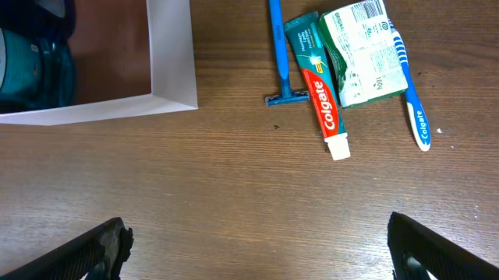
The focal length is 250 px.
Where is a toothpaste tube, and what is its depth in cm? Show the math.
Location: (300, 28)
Opposite edges: (300, 17), (334, 159)
Size in the image = √((334 - 300)² + (159 - 17)²) = 146 px
Actual size ≈ 14.4 cm
Distance = focal length × actual size / size in the image = 250 × 14.4 / 146 = 24.7 cm
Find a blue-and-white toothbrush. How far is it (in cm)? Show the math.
Location: (419, 124)
Opposite edges: (396, 29), (426, 150)
Size in the image = √((426 - 396)² + (150 - 29)²) = 125 px
Actual size ≈ 11.6 cm
Distance = focal length × actual size / size in the image = 250 × 11.6 / 125 = 23.2 cm
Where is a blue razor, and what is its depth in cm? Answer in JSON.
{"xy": [290, 96], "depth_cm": 24.8}
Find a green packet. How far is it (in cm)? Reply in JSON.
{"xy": [354, 26], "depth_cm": 21.7}
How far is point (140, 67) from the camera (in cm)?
28.6
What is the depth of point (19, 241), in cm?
31.3
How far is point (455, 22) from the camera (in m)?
0.23
